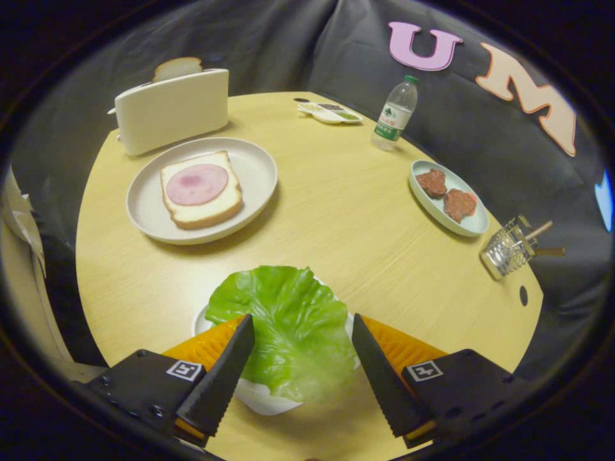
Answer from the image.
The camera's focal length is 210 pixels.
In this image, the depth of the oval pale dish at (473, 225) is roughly 31.7cm.
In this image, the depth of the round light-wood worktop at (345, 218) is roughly 28.7cm.
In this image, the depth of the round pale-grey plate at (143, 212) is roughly 21.1cm.
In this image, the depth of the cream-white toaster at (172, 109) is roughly 24.5cm.
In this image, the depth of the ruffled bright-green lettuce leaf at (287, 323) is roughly 14.0cm.
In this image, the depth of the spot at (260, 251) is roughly 23.3cm.
